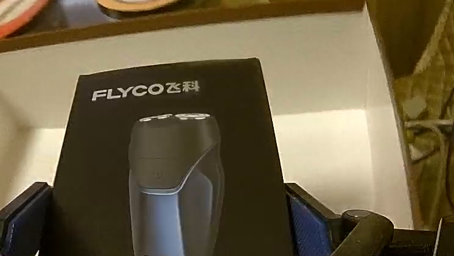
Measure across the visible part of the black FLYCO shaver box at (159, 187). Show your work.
True span ≈ 6.1 cm
Endpoints: (53, 186), (283, 189)
Span in pixels = √((283 - 53)² + (189 - 186)²) = 230 px
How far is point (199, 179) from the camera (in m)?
0.11
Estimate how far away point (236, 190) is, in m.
0.11
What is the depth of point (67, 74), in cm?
36.2
